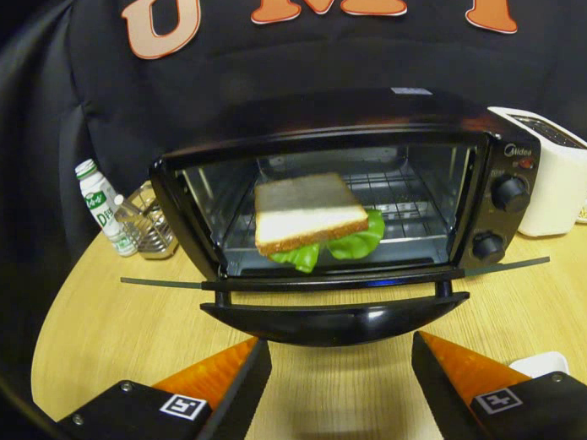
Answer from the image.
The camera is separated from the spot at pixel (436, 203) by 26.9 centimetres.
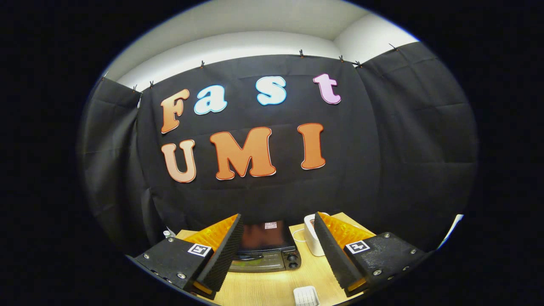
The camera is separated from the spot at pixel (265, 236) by 40.0 centimetres.
